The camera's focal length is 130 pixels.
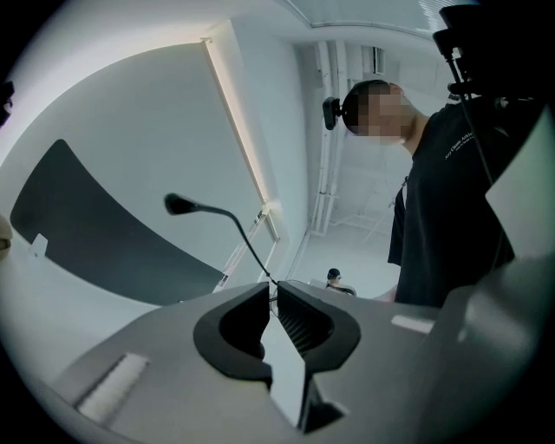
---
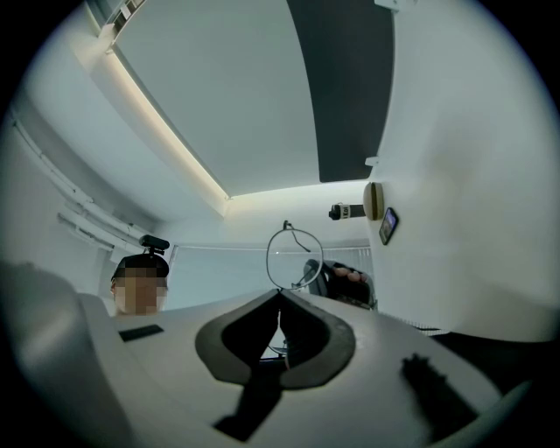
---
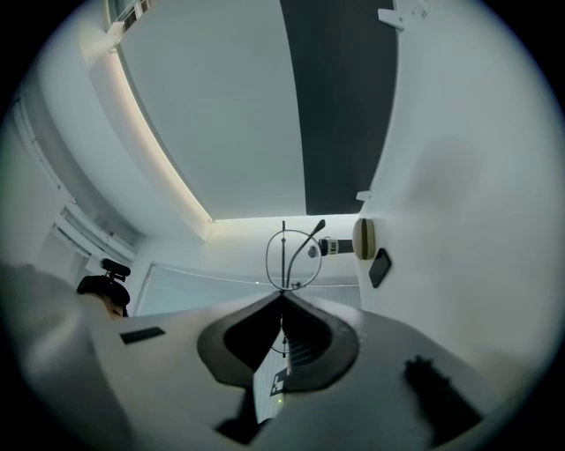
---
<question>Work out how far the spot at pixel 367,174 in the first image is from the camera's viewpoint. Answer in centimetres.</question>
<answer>Approximately 184 cm.</answer>
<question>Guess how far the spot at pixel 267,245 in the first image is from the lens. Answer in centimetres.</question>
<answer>Approximately 151 cm.</answer>
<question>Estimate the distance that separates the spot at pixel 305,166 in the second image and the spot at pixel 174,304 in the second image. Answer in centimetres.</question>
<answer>Approximately 170 cm.</answer>
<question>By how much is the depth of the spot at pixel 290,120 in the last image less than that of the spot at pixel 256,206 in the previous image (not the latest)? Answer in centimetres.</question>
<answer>62 cm.</answer>
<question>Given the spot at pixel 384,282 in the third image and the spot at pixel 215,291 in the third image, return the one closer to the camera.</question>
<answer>The spot at pixel 384,282 in the third image.</answer>
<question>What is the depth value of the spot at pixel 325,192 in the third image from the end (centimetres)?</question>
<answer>Approximately 205 cm.</answer>
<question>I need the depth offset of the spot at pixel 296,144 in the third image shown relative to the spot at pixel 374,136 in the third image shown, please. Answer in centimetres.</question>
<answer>Approximately 21 cm.</answer>
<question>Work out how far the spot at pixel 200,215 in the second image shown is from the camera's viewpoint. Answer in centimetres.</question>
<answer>Approximately 119 cm.</answer>
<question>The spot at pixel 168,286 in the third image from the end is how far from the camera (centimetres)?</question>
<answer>Approximately 42 cm.</answer>
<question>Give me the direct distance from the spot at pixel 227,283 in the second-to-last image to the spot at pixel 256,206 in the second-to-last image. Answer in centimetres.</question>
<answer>Approximately 65 cm.</answer>
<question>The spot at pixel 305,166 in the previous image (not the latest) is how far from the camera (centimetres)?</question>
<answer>Approximately 76 cm.</answer>
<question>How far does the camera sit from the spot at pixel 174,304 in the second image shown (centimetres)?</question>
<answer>Approximately 99 cm.</answer>
